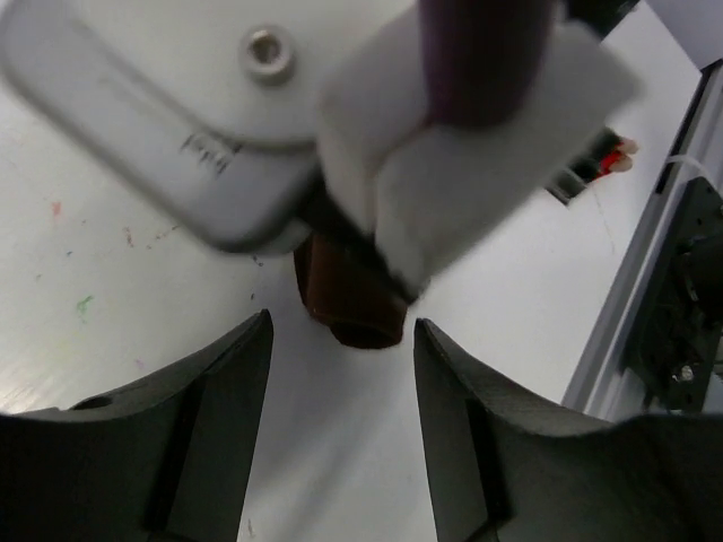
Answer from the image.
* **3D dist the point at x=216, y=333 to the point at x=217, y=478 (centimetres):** 9
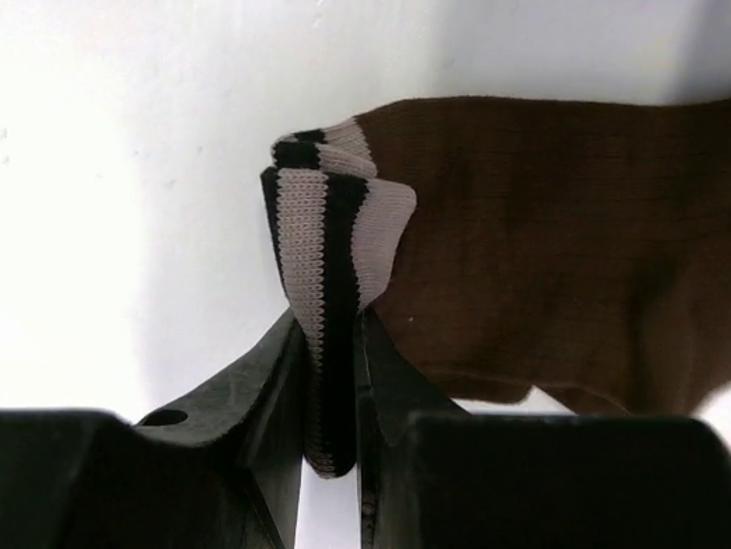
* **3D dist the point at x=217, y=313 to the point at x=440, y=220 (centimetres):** 7
